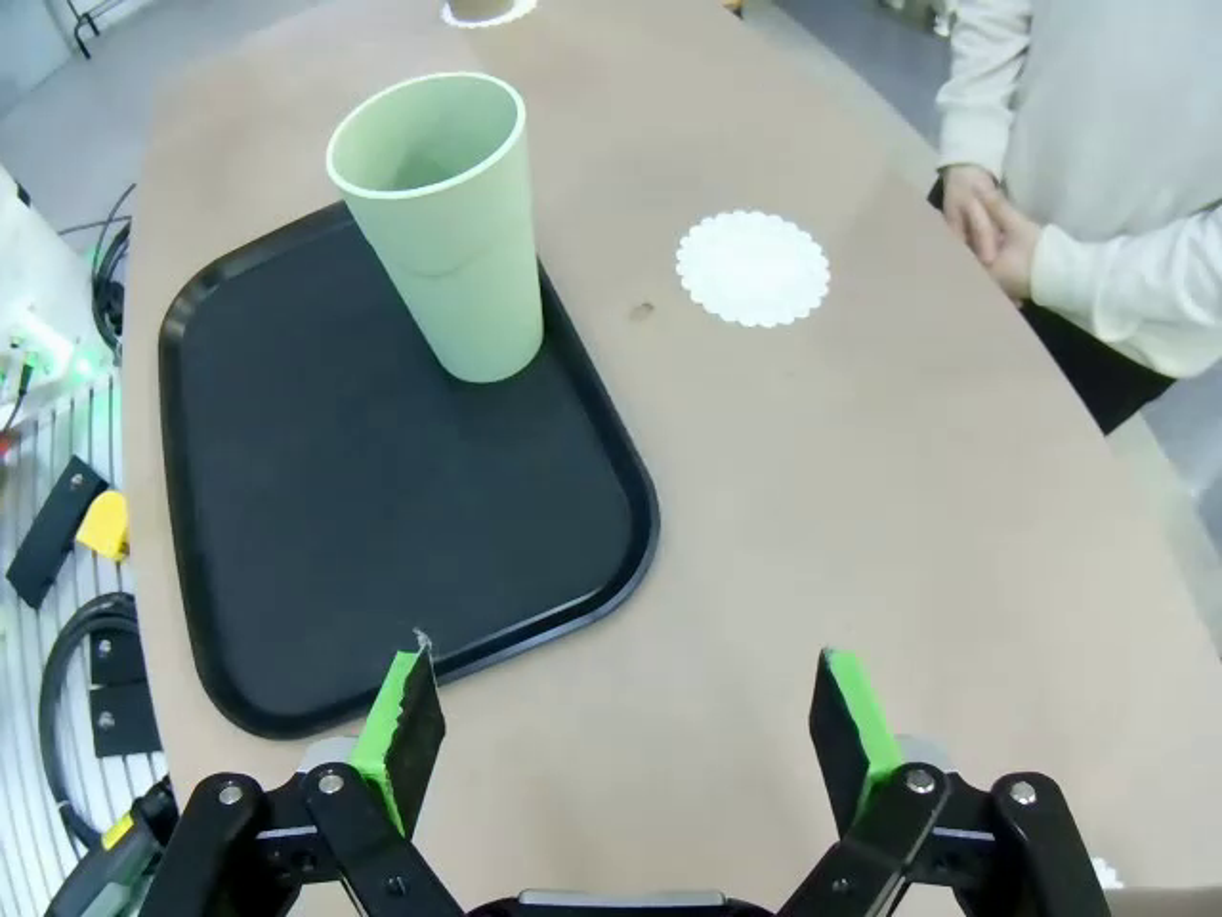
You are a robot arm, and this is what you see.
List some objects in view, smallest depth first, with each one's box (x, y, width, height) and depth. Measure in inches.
light green cup: [327, 73, 215, 309]; 12.3 in
black tray: [160, 204, 499, 533]; 14.3 in
white paper doily: [676, 210, 155, 117]; 16.6 in

